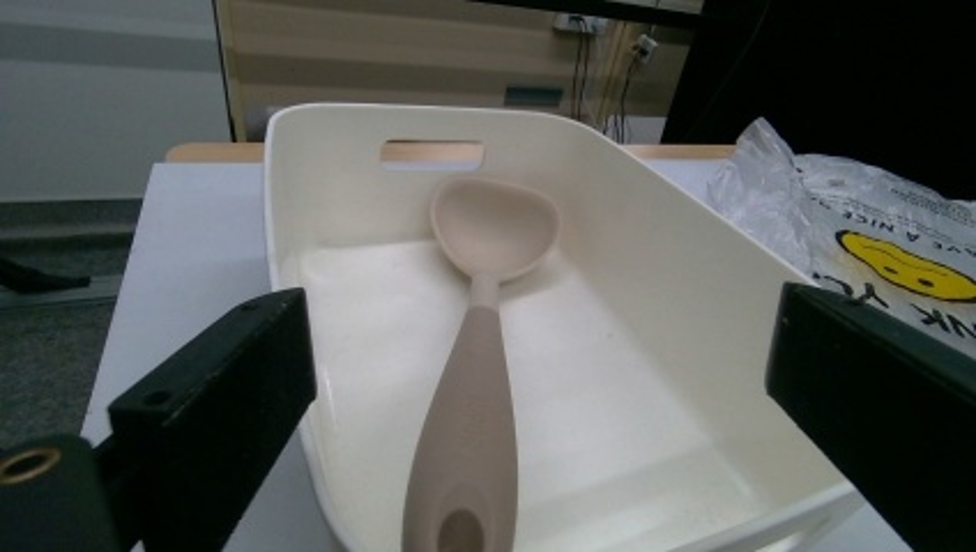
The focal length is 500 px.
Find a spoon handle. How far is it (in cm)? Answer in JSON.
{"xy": [461, 488], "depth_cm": 10.0}
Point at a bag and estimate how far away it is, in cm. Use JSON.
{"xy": [868, 233], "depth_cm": 47.2}
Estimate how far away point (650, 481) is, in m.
0.221
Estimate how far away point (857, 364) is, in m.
0.076
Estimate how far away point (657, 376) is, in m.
0.276
